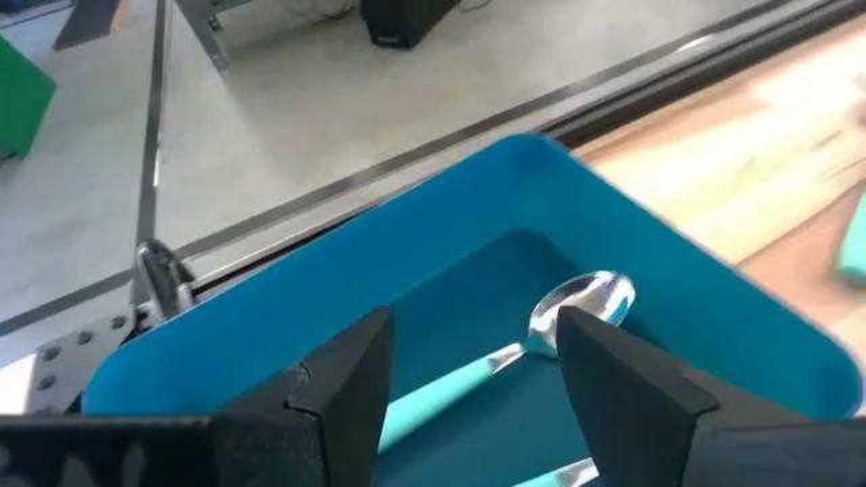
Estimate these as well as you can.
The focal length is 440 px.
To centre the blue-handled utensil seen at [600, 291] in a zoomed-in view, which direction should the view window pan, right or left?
Right
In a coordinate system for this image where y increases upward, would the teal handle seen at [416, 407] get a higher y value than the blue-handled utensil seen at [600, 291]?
No
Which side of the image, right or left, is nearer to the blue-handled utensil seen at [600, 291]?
Right
